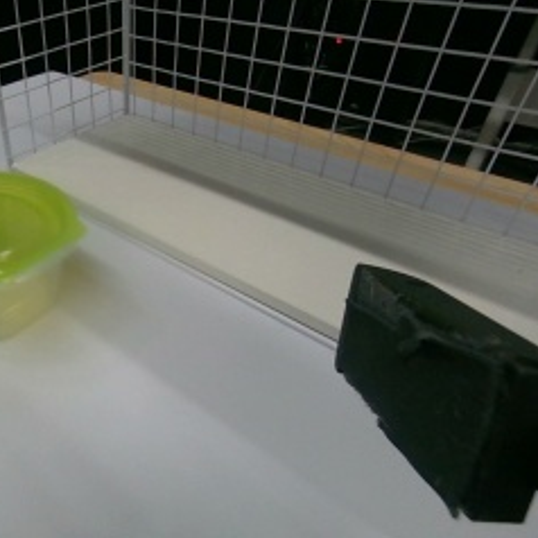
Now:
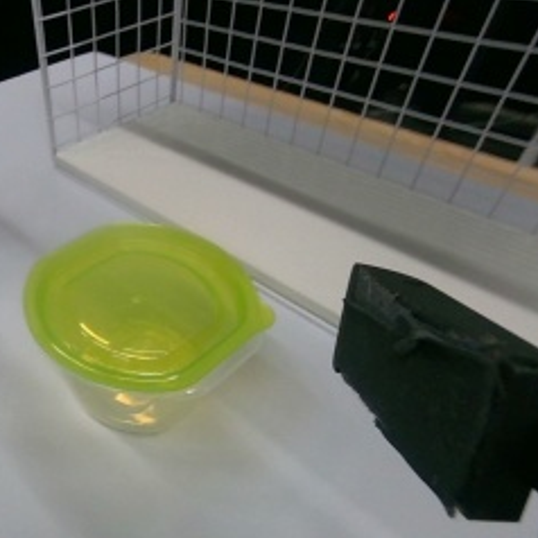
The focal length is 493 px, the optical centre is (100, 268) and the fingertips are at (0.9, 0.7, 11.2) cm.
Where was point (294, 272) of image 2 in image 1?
[250, 268]
